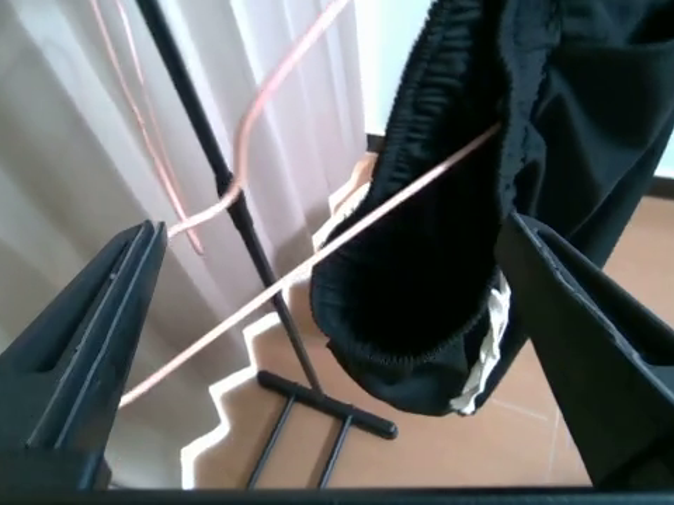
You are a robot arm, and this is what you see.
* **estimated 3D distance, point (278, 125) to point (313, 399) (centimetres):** 74.6
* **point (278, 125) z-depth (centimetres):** 118.9
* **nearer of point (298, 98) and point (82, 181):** point (82, 181)
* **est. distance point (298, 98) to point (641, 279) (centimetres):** 108.1
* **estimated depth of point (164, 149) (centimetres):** 85.6
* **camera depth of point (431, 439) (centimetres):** 117.1
